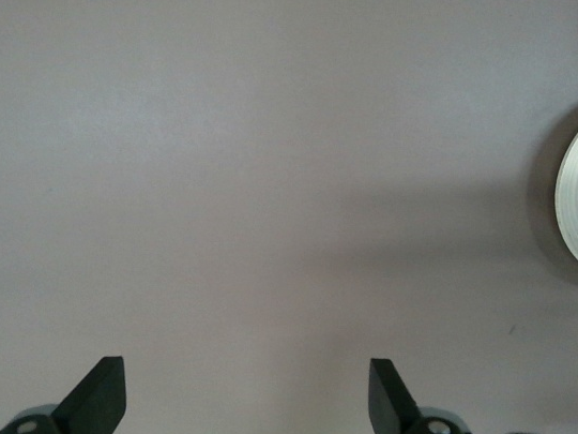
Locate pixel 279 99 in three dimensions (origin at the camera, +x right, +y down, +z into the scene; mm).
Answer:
(-14, -170, 603)

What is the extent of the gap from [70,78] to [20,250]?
0.27m

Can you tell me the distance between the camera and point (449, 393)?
689mm

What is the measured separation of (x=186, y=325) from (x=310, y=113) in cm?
38.1

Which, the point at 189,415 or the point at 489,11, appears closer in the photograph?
the point at 489,11

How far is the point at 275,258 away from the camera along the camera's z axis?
0.64 m

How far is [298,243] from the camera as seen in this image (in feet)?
2.10

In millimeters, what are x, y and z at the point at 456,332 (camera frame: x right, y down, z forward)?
(269, 186, 672)

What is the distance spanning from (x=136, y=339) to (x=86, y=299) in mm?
102

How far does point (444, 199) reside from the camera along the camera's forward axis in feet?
2.09

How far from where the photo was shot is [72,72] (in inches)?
23.12

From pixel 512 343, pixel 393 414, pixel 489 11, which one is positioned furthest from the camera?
pixel 512 343

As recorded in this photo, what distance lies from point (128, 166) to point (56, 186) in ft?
0.39

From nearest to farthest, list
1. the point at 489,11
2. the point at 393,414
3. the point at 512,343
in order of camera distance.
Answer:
the point at 393,414, the point at 489,11, the point at 512,343

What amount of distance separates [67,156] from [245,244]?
29.6 cm

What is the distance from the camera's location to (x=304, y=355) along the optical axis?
2.197 feet

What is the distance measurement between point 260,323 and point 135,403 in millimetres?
256

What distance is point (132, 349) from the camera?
65.9 centimetres

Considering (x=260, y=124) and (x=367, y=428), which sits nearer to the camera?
(x=260, y=124)

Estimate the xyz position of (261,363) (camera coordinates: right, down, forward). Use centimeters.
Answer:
(-4.5, 23.9, 67.0)

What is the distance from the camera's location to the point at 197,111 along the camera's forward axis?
60.2 centimetres

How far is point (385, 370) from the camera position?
0.14m

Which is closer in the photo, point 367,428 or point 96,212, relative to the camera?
point 96,212
